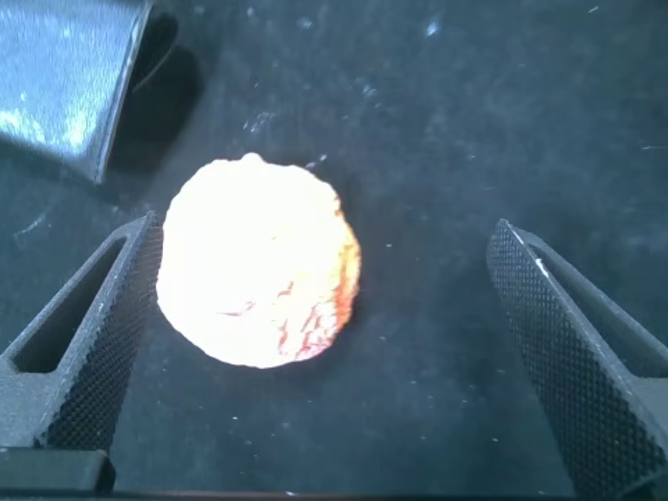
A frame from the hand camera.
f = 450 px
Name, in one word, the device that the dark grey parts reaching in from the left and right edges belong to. Gripper
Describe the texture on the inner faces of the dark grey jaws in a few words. A grid of small bumps
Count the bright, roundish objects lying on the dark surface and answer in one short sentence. There is one bright, roundish object.
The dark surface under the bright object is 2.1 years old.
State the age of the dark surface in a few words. 2.1 years
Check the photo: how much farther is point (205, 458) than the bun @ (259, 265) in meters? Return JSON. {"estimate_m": 0.05}
